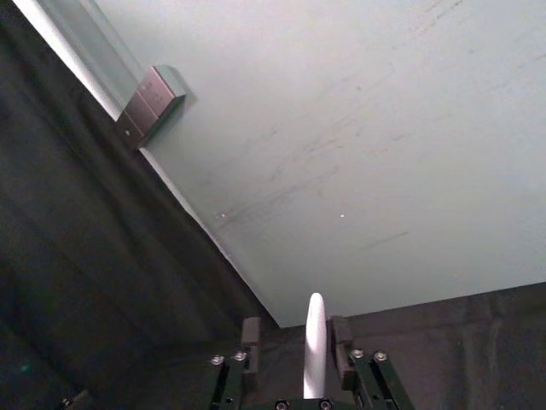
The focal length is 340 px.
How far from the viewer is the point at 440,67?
0.538 metres

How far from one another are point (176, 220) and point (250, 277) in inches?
10.98

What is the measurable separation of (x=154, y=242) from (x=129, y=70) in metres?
0.468

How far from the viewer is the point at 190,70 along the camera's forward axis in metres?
0.773

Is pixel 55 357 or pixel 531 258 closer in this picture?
pixel 531 258

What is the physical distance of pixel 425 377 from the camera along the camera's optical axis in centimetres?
30.8

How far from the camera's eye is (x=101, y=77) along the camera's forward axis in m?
0.919

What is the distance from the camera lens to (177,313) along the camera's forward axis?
3.192 ft

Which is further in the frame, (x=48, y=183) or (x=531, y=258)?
(x=48, y=183)

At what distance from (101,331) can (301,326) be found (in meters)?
0.635

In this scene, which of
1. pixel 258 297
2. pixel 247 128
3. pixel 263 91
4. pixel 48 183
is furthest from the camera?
pixel 258 297

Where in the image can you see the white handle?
[314,342]

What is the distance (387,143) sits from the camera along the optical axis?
63.7cm

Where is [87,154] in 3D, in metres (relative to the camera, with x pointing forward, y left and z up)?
(0.927, 0.514, 0.143)

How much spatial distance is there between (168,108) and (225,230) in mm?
368

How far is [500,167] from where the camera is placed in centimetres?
56.4

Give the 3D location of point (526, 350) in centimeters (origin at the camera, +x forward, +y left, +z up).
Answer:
(27.0, -20.6, -11.7)

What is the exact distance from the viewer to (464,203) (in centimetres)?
61.9
